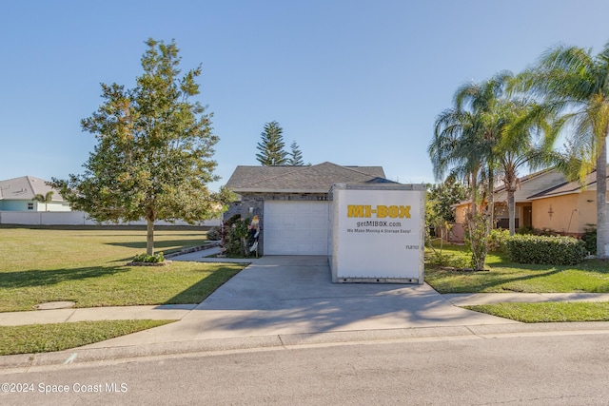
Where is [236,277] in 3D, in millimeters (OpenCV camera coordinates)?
(-1960, 2138, 10570)

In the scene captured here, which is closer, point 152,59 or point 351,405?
point 351,405

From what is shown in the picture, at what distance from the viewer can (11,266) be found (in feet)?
41.1

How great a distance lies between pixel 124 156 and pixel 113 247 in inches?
422

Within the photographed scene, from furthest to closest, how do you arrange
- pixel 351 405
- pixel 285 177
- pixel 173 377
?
1. pixel 285 177
2. pixel 173 377
3. pixel 351 405

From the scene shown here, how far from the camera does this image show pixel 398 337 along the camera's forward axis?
588 cm

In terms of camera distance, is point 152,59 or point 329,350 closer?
point 329,350

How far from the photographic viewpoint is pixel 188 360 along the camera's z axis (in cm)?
494

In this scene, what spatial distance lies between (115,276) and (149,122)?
187 inches

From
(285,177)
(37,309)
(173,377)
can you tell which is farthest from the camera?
(285,177)

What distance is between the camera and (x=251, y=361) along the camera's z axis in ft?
16.0

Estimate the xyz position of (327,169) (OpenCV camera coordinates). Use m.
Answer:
(1.12, -1.61, 17.70)

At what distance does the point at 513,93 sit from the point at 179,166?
46.4 feet

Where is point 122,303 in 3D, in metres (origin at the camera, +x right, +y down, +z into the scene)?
(-3.76, 2.08, 7.57)

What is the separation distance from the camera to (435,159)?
19.7 meters

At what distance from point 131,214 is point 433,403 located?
1037 centimetres

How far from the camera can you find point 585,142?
495 inches

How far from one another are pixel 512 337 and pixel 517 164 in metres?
14.5

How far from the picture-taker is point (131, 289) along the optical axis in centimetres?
878

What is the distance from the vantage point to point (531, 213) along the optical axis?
960 inches

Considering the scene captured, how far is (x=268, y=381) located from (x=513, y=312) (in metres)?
5.16

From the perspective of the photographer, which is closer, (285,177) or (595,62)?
(595,62)

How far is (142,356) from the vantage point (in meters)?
5.12
